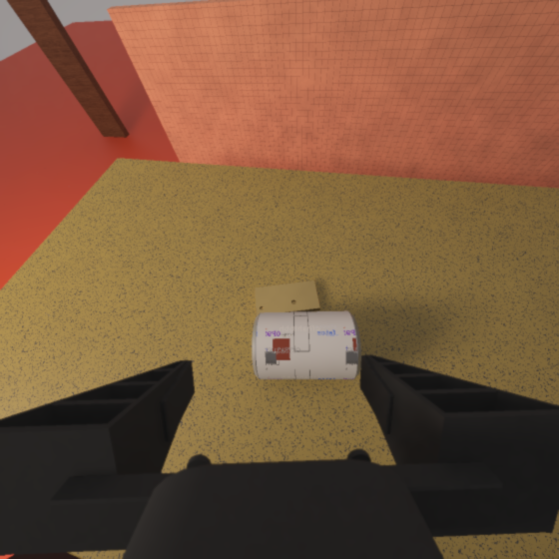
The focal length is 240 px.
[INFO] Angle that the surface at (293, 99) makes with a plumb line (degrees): 0
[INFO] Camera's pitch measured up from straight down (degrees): 30
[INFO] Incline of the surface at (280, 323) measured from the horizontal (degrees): 22
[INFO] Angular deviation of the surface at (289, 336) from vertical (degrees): 87
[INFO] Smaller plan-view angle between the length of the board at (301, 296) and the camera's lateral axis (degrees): 6
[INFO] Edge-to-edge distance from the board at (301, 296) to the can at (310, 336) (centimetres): 1.9
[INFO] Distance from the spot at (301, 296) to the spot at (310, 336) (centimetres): 10.1
